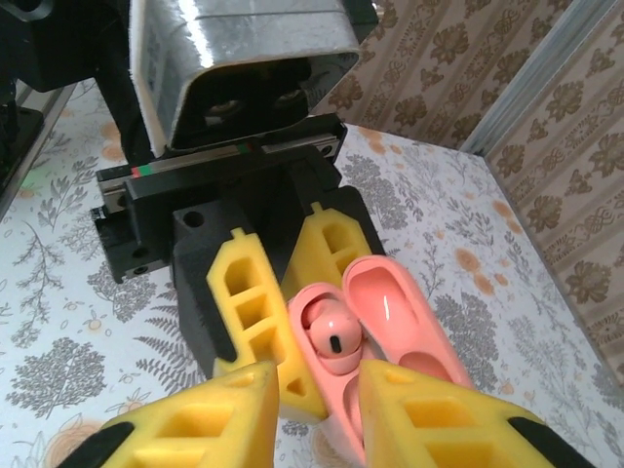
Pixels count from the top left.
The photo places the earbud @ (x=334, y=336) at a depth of 10.8 cm.
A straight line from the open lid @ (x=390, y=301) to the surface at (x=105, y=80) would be 16.2 cm long.
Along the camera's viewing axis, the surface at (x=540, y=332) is 49.7 cm out.
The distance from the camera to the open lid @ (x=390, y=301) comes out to 11.8 cm.
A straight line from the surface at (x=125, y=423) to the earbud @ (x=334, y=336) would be 5.9 cm long.
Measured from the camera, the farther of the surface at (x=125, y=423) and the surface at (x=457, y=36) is the surface at (x=457, y=36).
